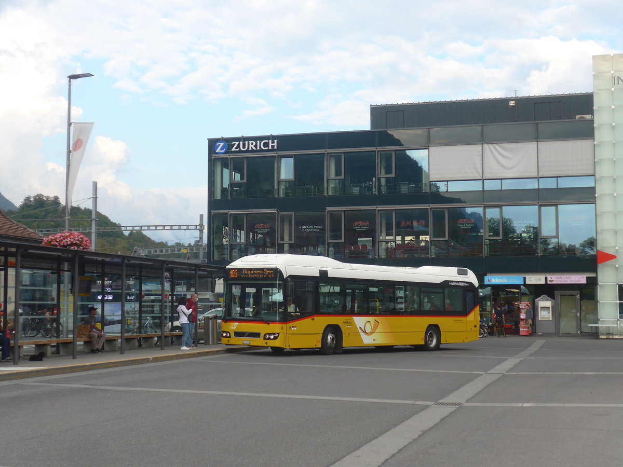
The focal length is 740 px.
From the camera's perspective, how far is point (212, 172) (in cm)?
4419

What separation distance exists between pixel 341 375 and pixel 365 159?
27.2 meters

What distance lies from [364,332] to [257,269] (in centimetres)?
438

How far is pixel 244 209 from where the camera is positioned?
4328 centimetres

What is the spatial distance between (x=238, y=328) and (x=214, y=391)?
883 centimetres

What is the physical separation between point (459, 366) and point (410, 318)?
6.15 metres

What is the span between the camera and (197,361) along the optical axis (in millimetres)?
19734

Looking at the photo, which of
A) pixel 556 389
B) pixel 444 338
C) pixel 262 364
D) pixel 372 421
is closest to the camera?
pixel 372 421

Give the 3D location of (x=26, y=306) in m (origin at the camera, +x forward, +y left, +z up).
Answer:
(19.97, 7.72, -1.99)

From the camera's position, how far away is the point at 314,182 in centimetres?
4259

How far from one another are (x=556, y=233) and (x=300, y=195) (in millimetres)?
14307

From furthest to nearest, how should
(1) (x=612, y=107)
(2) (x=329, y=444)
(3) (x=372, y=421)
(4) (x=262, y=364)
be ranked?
(1) (x=612, y=107), (4) (x=262, y=364), (3) (x=372, y=421), (2) (x=329, y=444)

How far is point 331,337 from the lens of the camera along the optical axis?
2272cm

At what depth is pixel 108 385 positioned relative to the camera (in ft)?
45.2

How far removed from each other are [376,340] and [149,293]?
773 centimetres

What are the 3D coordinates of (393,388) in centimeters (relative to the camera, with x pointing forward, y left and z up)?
(1372, -153, -289)

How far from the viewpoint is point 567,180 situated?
39438 millimetres

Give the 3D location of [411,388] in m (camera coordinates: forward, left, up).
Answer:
(13.82, -1.88, -2.91)

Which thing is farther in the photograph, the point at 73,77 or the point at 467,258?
the point at 467,258

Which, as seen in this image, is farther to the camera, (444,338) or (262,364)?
(444,338)

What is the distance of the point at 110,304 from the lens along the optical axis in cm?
2325

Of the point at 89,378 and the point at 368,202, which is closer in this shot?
the point at 89,378

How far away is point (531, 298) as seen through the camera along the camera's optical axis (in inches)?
1602
